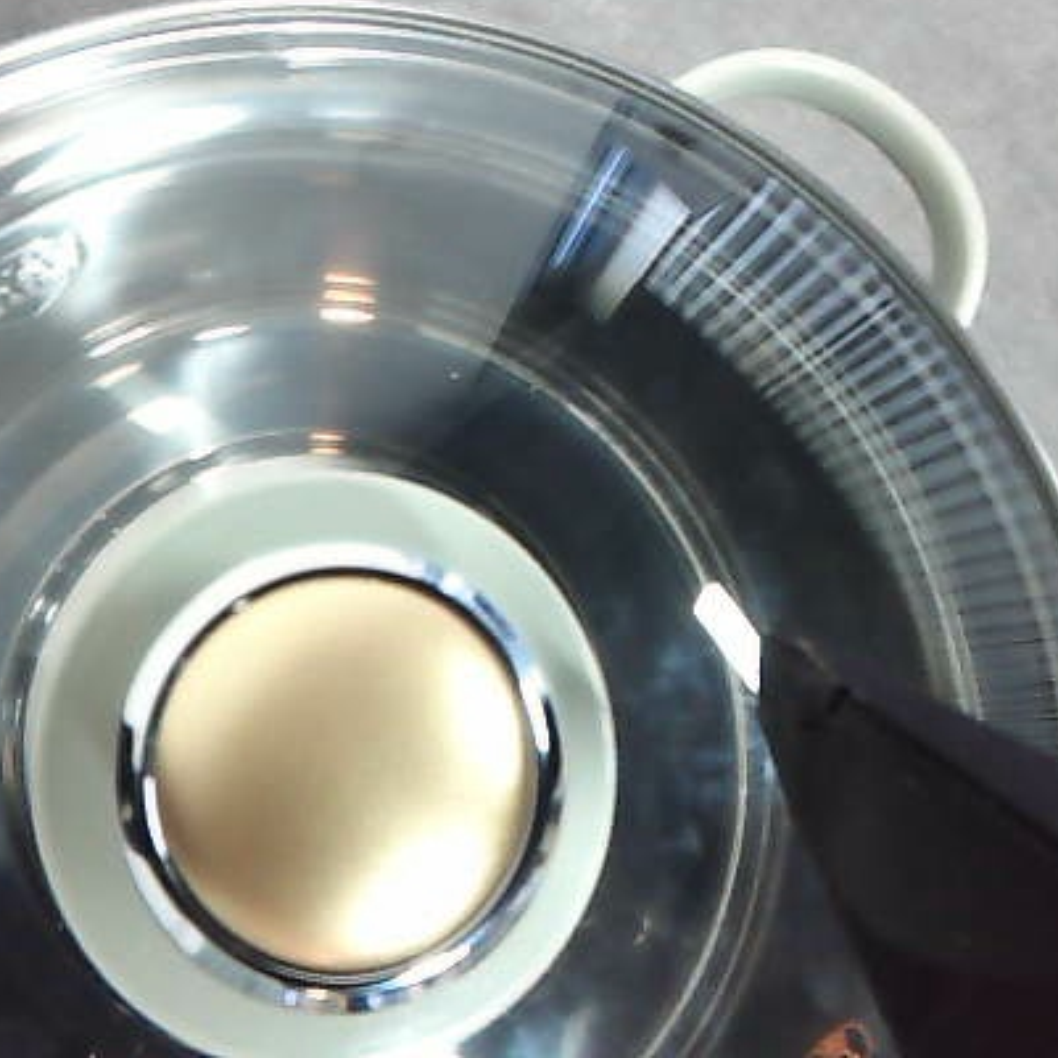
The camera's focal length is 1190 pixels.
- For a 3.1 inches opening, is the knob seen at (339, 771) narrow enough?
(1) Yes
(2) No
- (1) Yes
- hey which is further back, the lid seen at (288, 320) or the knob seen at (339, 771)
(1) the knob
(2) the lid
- (2) the lid
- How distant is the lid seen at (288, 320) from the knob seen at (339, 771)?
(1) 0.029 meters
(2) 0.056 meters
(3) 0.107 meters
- (3) 0.107 meters
